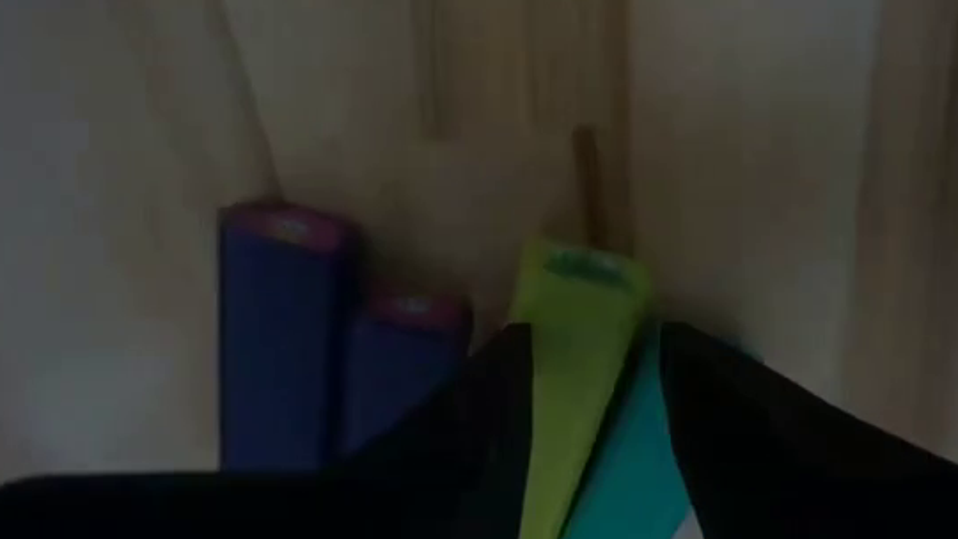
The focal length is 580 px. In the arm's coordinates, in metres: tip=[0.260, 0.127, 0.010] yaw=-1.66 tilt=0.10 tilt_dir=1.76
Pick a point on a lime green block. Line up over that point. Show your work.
Lime green block: pixel (572, 341)
Spot straight below the gripper: (599, 348)
Gap right in the picture ~ -0.005 m
Gap up in the picture ~ 0.003 m
Picture right, in the arm's axes = (cos(yaw), sin(yaw)) = (cos(-1.66), sin(-1.66)) = (-0.089, -0.996)
Picture up, in the arm's axes = (-sin(yaw), cos(yaw)) = (0.996, -0.089)
Move = gap right * picture right + gap up * picture up = -0.005 * (-0.089, -0.996) + 0.003 * (0.996, -0.089) = (0.003, 0.005) m
New position = tip + move = (0.260, 0.127) + (0.003, 0.005) = (0.263, 0.132) m
Distance to move = sqrt(0.003**2 + 0.005**2) = 0.006 m
Lined up before the move (within 0.02 m)? 0.006 < 0.02, so yes
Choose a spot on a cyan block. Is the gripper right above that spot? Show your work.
Cyan block: pixel (623, 477)
Spot straight below the gripper: (599, 348)
Gap right in the picture ~ 0.007 m
Gap up in the picture ~ -0.029 m
Picture right, in the arm's axes = (cos(yaw), sin(yaw)) = (cos(-1.66), sin(-1.66)) = (-0.089, -0.996)
Picture up, in the arm's axes = (-sin(yaw), cos(yaw)) = (0.996, -0.089)
Move = gap right * picture right + gap up * picture up = 0.007 * (-0.089, -0.996) + (-0.029) * (0.996, -0.089) = (-0.030, -0.004) m
New position = tip + move = (0.260, 0.127) + (-0.030, -0.004) = (0.230, 0.123) m
Distance to move = sqrt((-0.030)**2 + (-0.004)**2) = 0.030 m
Lined up (within 0.02 m)? 0.030 >= 0.02, so no
